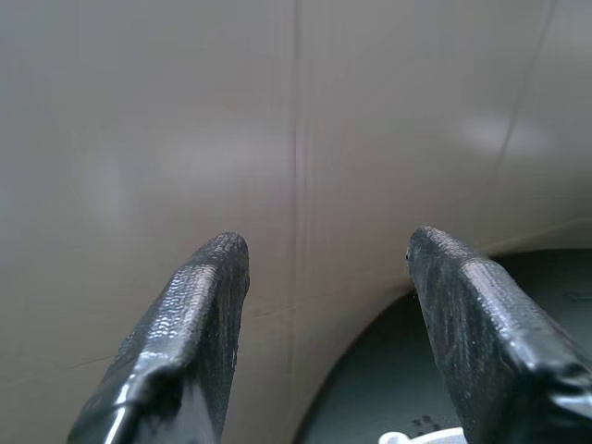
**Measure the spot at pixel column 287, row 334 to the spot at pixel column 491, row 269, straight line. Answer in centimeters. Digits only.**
28.3

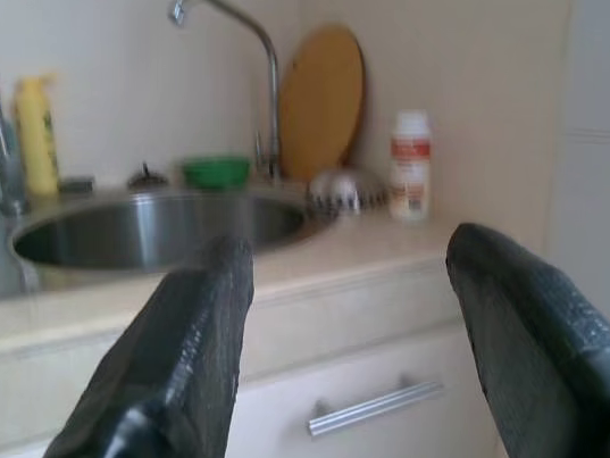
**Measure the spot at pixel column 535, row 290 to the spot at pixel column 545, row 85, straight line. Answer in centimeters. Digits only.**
43.9

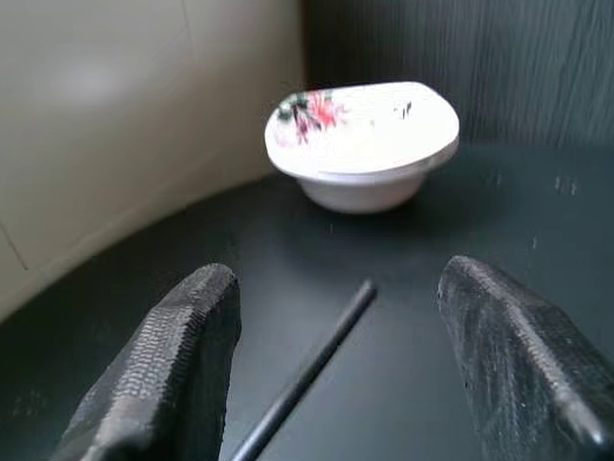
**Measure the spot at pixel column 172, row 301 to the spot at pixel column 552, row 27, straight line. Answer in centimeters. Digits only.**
53.4

